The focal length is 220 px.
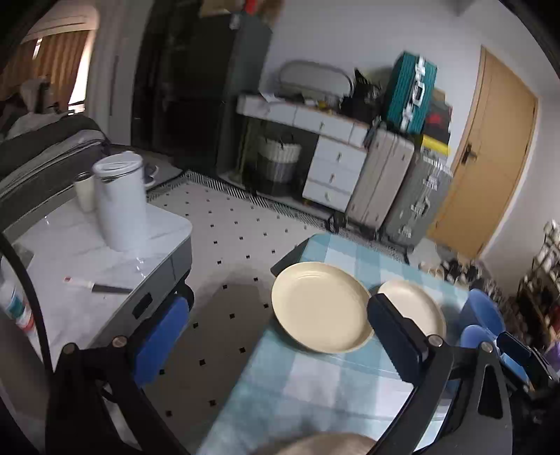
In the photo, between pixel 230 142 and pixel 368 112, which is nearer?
pixel 368 112

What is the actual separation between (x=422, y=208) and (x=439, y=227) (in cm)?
77.7

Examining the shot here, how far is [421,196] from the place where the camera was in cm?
124.6

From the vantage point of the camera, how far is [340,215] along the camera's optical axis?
158.2cm

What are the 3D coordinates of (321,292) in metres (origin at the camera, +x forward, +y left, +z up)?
(0.380, -0.081, -0.110)

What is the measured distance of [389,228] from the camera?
57.49 inches

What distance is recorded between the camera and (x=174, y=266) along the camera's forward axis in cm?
52.7

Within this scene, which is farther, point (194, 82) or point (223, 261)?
point (194, 82)

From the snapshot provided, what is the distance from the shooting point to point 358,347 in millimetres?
274

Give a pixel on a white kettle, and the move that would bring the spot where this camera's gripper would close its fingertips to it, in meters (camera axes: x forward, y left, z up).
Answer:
(121, 200), offset (0.277, 0.372, 0.111)

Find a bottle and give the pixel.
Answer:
[14, 305]

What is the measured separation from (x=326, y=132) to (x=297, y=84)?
0.658 m

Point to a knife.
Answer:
[95,285]

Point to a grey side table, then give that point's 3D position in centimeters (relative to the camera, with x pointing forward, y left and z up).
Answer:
[105,259], at (39.4, 41.8, -6.6)

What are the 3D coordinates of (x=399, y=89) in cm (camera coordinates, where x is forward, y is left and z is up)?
(101.3, -79.5, 93.9)

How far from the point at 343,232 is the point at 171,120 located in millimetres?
1821

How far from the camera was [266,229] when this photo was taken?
4.134 feet

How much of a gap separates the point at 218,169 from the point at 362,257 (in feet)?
5.029

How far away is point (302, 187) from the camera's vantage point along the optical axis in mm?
1653

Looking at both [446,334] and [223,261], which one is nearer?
[446,334]

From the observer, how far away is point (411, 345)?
0.061m
